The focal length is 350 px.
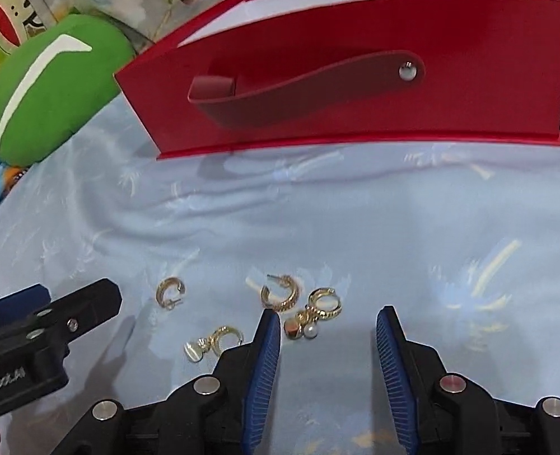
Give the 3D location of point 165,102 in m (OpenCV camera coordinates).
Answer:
(-0.092, -0.098, 0.252)

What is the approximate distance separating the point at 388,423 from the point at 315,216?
11.1 centimetres

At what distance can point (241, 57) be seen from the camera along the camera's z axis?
0.652ft

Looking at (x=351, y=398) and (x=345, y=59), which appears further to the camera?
(x=345, y=59)

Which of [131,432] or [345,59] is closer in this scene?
[131,432]

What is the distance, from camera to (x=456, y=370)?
0.107 meters

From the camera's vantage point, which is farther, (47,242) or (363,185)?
(47,242)

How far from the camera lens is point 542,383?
88mm

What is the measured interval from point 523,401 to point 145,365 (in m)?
0.169

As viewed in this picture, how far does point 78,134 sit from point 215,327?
51.2 cm

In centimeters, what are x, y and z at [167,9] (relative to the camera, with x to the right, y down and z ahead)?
(-22.5, -40.3, 53.5)

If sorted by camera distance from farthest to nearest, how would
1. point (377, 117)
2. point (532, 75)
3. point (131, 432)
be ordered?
point (377, 117), point (532, 75), point (131, 432)

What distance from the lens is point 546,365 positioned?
9.2 centimetres

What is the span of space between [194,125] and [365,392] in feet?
0.745

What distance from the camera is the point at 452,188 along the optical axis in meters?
0.162

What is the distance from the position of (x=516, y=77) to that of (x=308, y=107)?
0.393ft

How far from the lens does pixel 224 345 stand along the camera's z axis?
15.0 centimetres

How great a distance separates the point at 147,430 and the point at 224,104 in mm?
169

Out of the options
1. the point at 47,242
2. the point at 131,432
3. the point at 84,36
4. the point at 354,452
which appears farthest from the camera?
the point at 84,36

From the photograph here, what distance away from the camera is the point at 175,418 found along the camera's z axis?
68 mm

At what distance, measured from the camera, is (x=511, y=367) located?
98 mm

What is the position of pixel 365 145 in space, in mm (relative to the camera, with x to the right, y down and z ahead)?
(54, -53, 211)

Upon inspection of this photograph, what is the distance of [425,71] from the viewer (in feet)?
0.540
